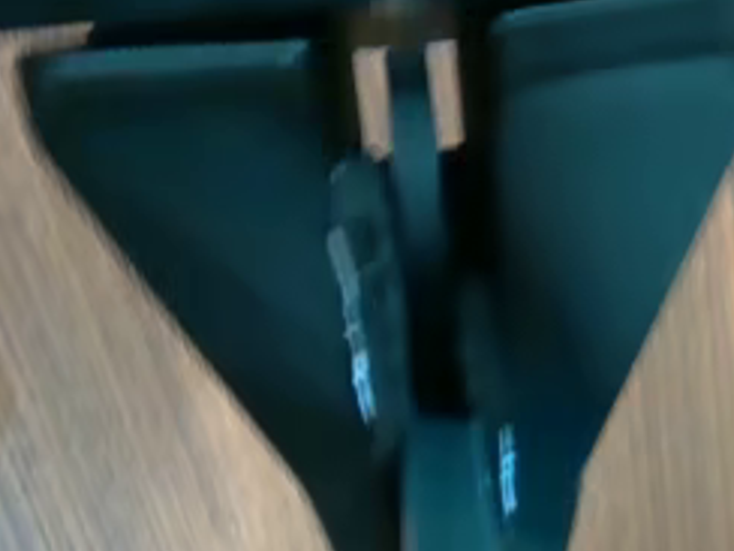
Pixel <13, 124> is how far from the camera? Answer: 281 mm
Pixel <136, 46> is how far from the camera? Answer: 70 mm
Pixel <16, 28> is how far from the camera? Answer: 68 mm
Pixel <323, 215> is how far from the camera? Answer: 76 mm
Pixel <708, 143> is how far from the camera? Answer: 72 mm
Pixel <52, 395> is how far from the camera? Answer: 297 mm
